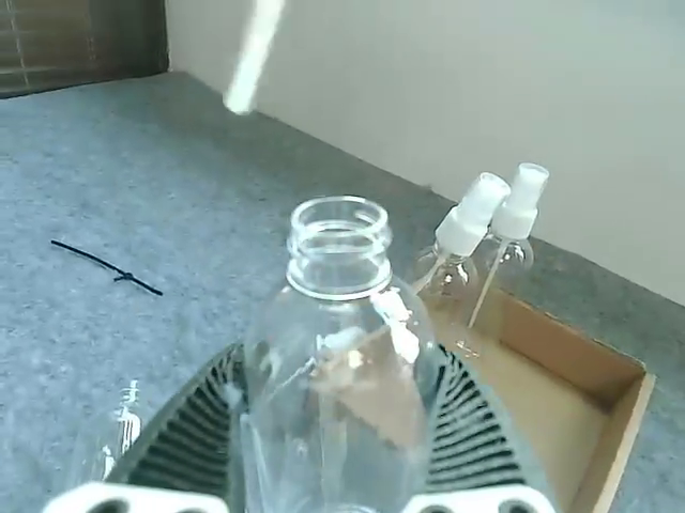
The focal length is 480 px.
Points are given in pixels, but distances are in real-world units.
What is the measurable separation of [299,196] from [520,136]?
8.65 inches

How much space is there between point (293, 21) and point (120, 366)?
1.406ft

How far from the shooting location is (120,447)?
25.4 centimetres

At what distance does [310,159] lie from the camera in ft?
1.809

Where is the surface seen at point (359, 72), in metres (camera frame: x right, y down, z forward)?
(0.004, -0.202, 0.528)

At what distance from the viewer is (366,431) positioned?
3.92 inches

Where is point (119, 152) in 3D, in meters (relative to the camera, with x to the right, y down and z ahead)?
(-0.245, -0.109, 0.504)

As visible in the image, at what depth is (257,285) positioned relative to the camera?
14.49 inches

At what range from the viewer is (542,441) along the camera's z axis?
29.1 centimetres

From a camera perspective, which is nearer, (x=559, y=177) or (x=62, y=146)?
(x=559, y=177)

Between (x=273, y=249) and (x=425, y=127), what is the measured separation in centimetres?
21.7

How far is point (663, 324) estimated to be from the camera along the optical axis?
400 millimetres

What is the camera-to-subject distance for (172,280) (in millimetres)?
361

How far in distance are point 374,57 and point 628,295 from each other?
340mm

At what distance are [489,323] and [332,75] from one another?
361mm

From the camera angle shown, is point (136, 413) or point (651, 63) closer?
point (136, 413)

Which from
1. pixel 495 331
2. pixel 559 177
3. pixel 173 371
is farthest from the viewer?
pixel 559 177

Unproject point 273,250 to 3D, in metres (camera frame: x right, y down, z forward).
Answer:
(-0.069, -0.005, 0.406)

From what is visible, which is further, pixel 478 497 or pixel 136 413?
pixel 136 413

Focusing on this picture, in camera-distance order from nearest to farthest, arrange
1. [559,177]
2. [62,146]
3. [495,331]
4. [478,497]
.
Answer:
[478,497]
[495,331]
[559,177]
[62,146]

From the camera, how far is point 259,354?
0.336ft

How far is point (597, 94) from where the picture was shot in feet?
1.313

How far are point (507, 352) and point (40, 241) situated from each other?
14.34 inches
